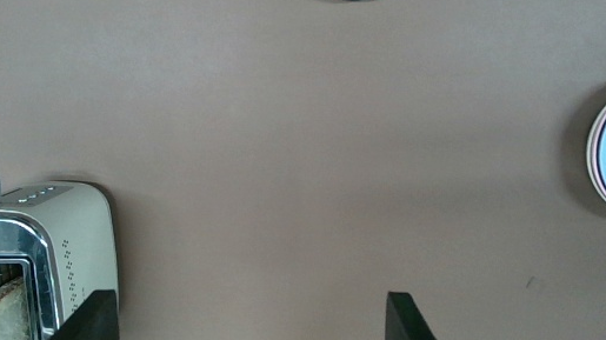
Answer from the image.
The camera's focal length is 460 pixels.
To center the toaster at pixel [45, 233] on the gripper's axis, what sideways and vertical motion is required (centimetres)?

It's 25.3 centimetres to the left and 6.4 centimetres down in the gripper's frame.

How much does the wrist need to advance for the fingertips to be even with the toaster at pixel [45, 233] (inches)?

About 13.3 inches.

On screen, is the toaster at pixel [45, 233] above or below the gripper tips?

In the camera image, the toaster at pixel [45, 233] is above the gripper tips.

